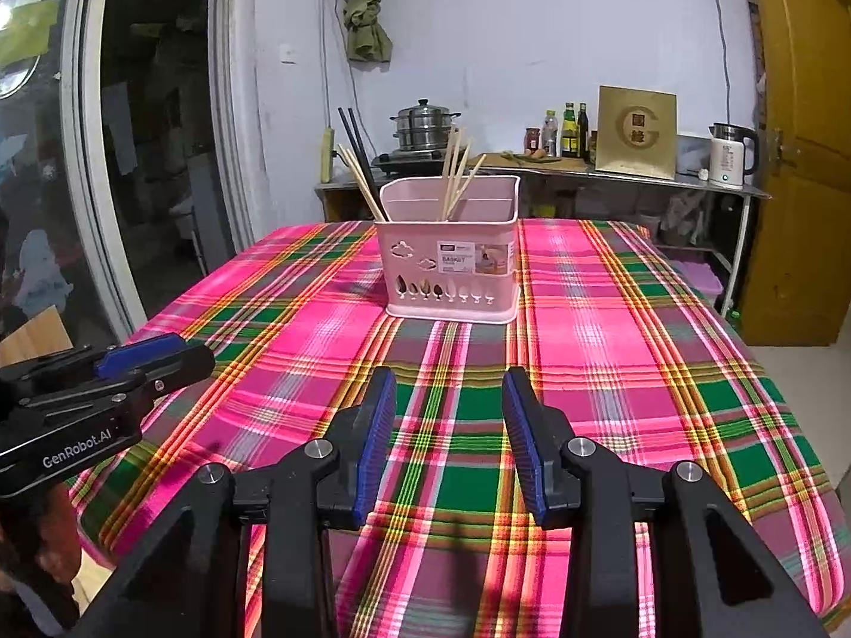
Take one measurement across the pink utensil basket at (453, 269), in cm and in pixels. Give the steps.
Actual span ≈ 14.1 cm
Edges: (380, 249), (516, 249)
Span in the image = 516 - 380 = 136 px
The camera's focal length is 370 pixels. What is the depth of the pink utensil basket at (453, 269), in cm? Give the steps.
Depth = focal length · actual span / span in the image = 370 · 14.1 / 136 = 38.4 cm
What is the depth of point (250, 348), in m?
0.36
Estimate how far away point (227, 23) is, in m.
0.92
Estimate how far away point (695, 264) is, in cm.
135.9
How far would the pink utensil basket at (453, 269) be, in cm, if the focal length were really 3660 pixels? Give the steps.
Depth = focal length · actual span / span in the image = 3660 · 14.1 / 136 = 379.5 cm
